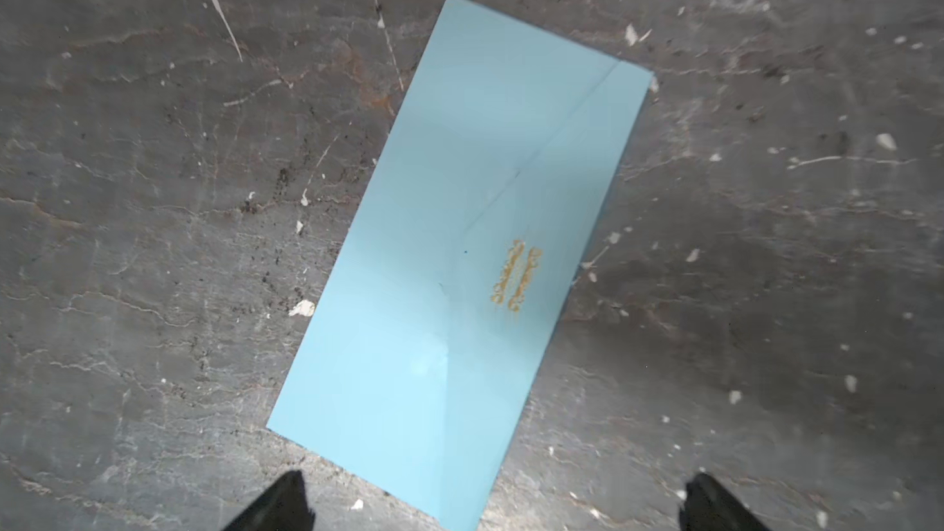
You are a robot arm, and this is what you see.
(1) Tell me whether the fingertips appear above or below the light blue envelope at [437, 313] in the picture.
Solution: Below
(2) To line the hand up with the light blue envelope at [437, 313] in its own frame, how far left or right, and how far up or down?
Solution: Left 2.7 centimetres, then down 3.3 centimetres
